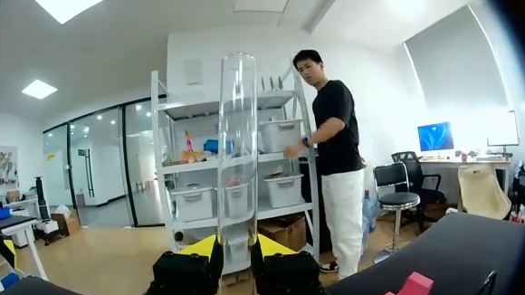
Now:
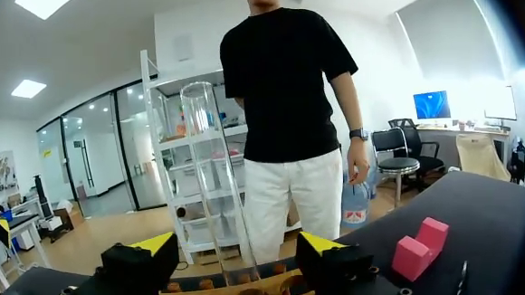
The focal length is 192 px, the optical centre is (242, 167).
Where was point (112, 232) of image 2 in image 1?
[108, 244]
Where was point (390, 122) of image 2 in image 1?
[393, 156]
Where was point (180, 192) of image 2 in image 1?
[180, 216]
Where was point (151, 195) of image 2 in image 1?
[150, 214]
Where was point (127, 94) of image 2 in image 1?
[135, 110]
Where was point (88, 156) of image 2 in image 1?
[91, 165]
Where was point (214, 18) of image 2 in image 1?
[226, 43]
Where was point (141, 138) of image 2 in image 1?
[145, 156]
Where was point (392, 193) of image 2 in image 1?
[391, 226]
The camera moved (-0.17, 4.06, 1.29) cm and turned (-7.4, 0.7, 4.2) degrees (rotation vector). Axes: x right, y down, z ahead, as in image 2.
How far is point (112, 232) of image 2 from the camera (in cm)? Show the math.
Match in image 1: (108, 244)
Lens distortion: too large to triangulate
Depth ≈ 222.2 cm
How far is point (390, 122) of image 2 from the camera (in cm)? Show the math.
Match in image 1: (393, 156)
Lens distortion: too large to triangulate
Depth ≈ 160.9 cm
